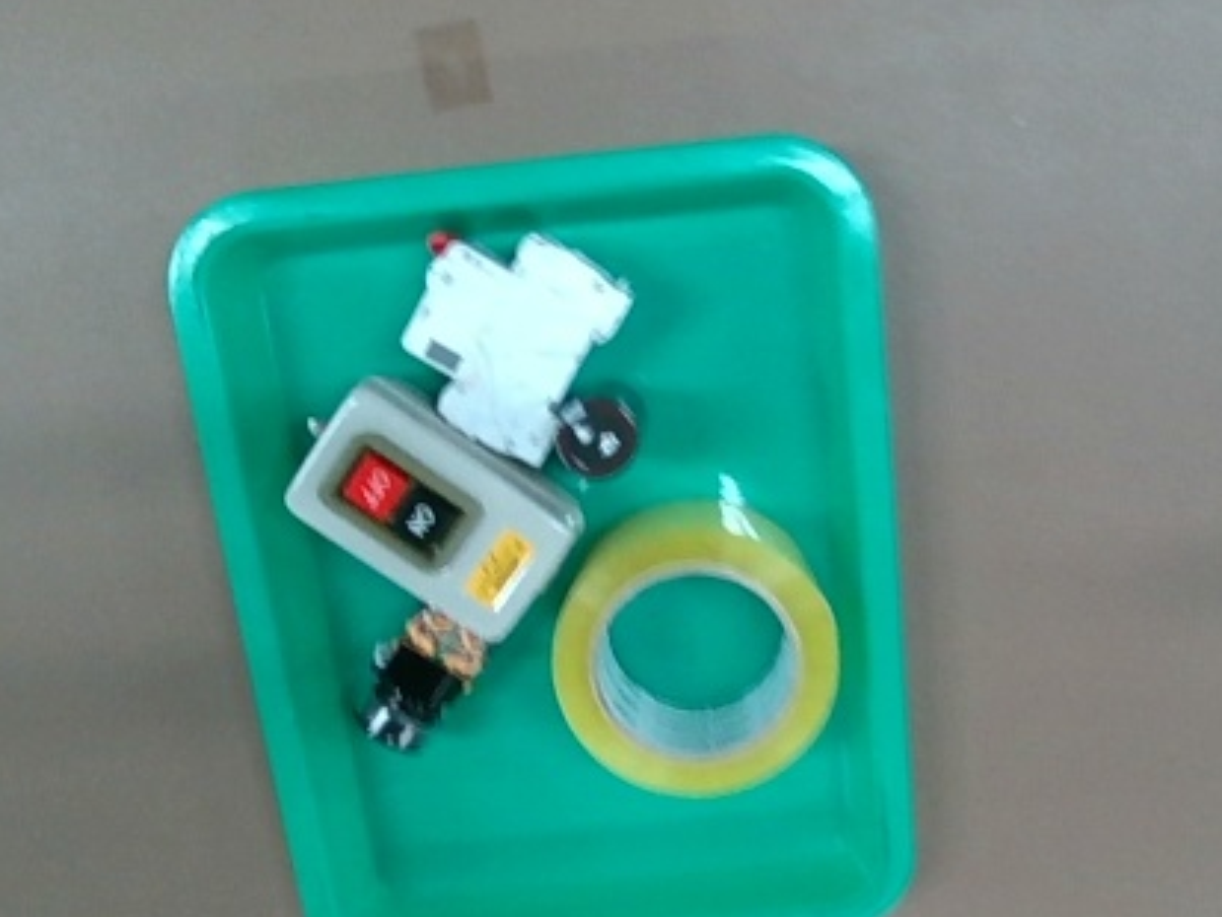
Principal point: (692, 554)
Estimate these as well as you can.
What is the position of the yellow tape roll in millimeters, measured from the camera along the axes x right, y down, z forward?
(11, 79, 461)
